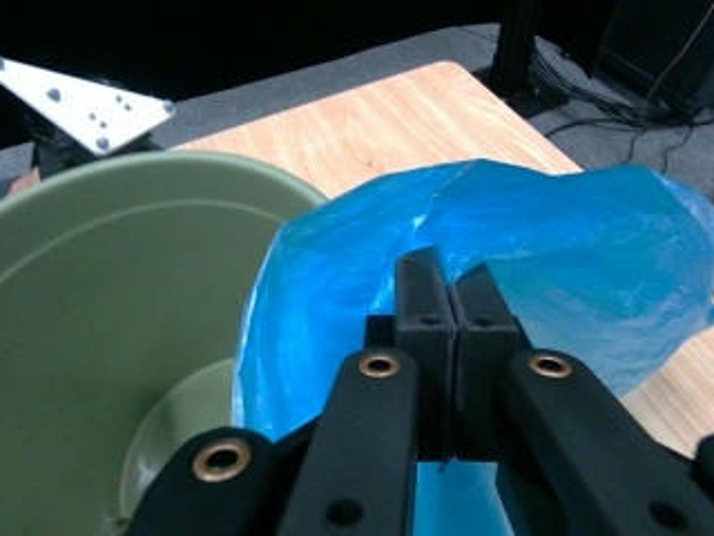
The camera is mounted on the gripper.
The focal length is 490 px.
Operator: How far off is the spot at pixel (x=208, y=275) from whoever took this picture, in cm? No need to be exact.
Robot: 30 cm
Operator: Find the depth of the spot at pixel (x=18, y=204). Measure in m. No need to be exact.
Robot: 0.25 m
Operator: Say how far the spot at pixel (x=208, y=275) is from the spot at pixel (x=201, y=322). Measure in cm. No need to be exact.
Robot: 4 cm
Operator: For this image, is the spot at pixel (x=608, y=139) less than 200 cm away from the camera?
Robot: yes
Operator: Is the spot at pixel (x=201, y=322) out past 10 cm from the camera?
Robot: yes
